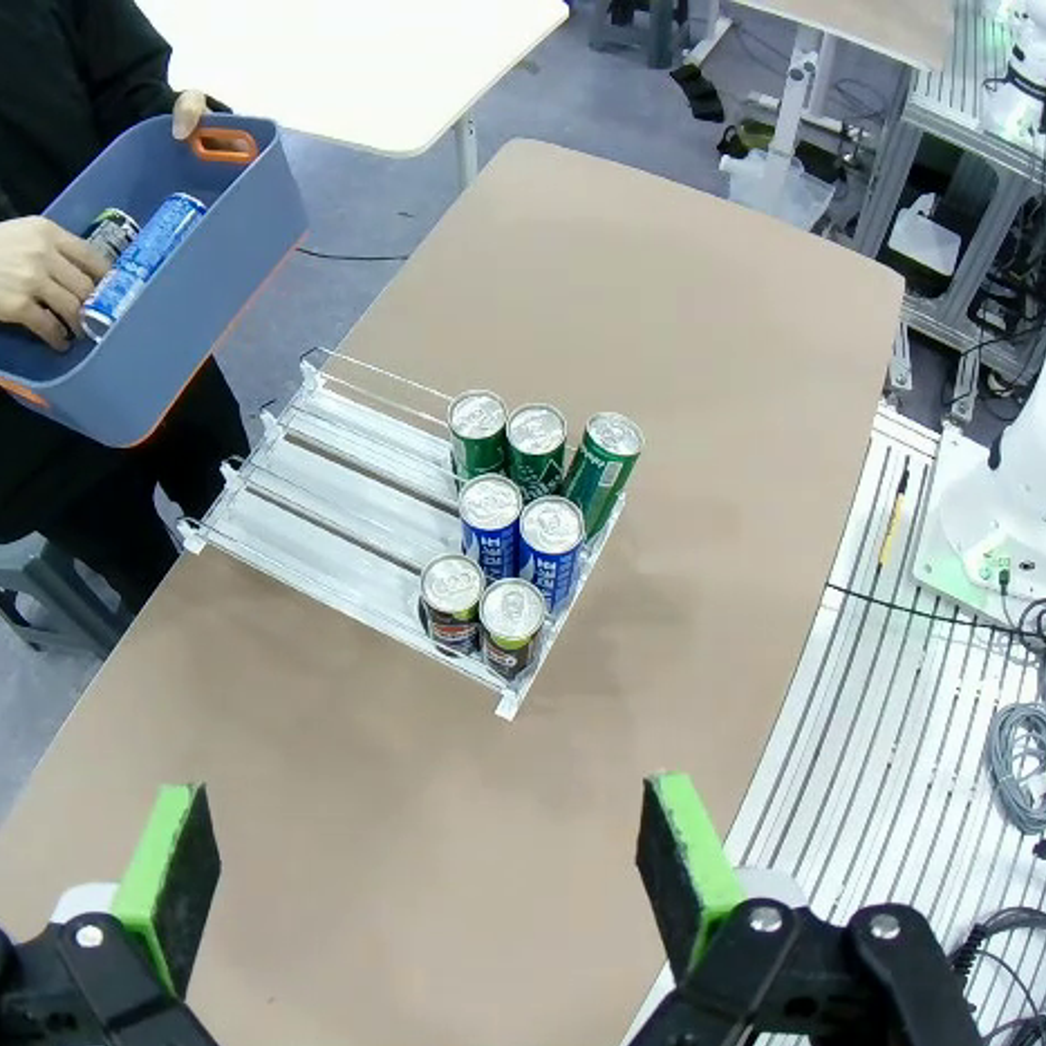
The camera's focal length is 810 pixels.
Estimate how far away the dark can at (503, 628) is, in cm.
62.8
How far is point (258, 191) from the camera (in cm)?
60.7
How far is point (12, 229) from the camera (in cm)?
53.9
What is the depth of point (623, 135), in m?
2.445
